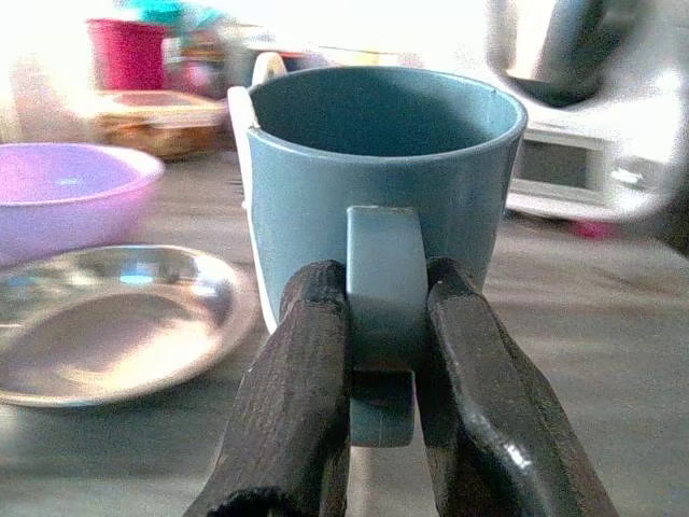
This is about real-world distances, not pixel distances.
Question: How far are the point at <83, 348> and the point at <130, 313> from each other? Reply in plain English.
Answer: About 3.0 centimeters apart.

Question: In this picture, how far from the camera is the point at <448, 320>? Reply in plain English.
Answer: About 7.0 centimeters.

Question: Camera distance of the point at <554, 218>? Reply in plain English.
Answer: 46.5 centimeters from the camera.

